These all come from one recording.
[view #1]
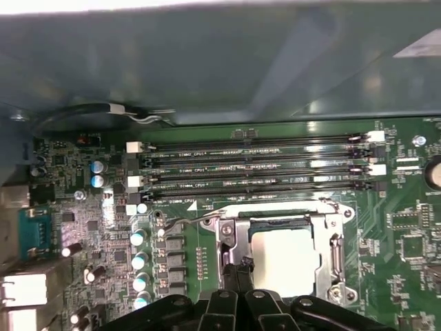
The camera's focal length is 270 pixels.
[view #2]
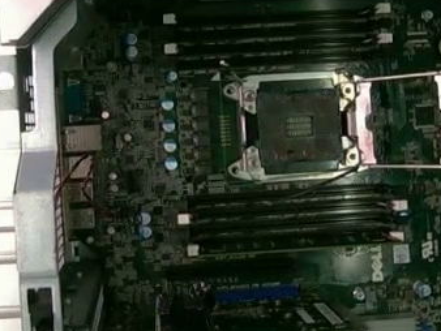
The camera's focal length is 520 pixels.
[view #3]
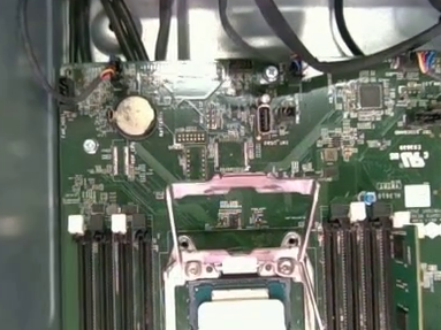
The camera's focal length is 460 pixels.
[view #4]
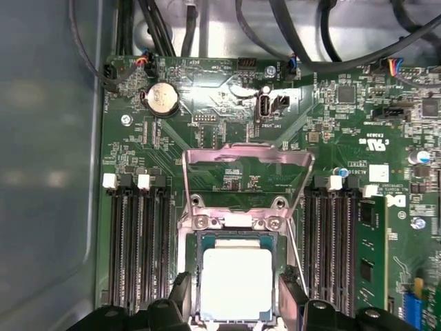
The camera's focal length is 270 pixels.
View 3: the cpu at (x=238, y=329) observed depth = 22.2cm.
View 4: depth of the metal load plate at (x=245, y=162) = 18.2cm.
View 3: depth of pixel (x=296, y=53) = 21.6cm.
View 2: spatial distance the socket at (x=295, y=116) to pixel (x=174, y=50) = 9.8cm.
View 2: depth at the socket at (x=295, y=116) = 37.1cm.
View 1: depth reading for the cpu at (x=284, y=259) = 17.6cm.
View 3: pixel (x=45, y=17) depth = 23.4cm.
